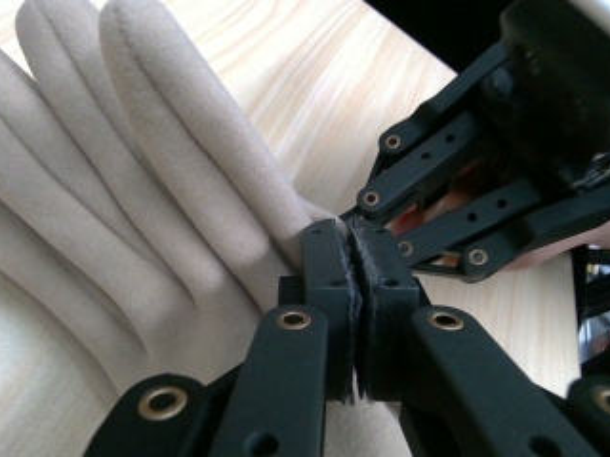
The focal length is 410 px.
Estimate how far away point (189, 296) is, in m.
0.115
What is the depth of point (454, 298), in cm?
21.1
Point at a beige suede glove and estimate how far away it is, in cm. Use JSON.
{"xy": [94, 174], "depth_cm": 11.6}
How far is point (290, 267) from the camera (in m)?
0.114
